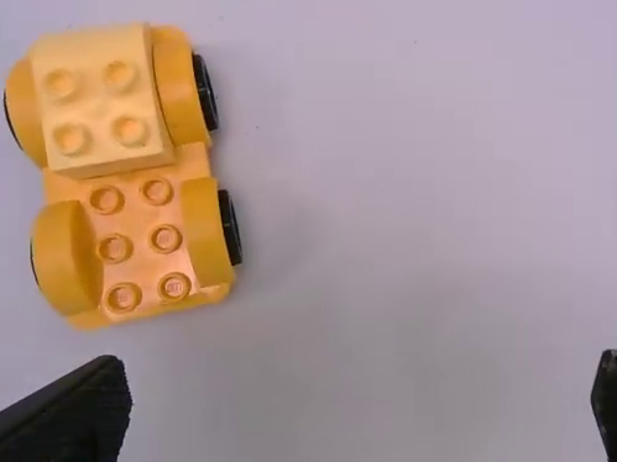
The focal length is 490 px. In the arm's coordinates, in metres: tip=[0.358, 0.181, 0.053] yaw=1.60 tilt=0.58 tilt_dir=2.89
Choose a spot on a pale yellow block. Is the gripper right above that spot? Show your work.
Pale yellow block: at (103, 124)
Going straight down, the gripper lands at: (316, 320)
Gap right in the picture ≈ -0.066 m
Gap up in the picture ≈ 0.062 m
Picture right, in the arm's axes = (cos(yaw), sin(yaw)) = (cos(1.60), sin(1.60)) = (-0.029, 1.000)
Picture up, in the arm's axes = (-sin(yaw), cos(yaw)) = (-1.000, -0.029)
Move = gap right · picture right + gap up · picture up = -0.066 · (-0.029, 1.000) + 0.062 · (-1.000, -0.029) = (-0.060, -0.068) m
Target = tip + move = (0.358, 0.181) + (-0.060, -0.068) = (0.298, 0.113) m
Distance to move = √((-0.060)² + (-0.068)²) = 0.091 m
Lined up (within 0.02 m)? 0.091 ≥ 0.02, so no
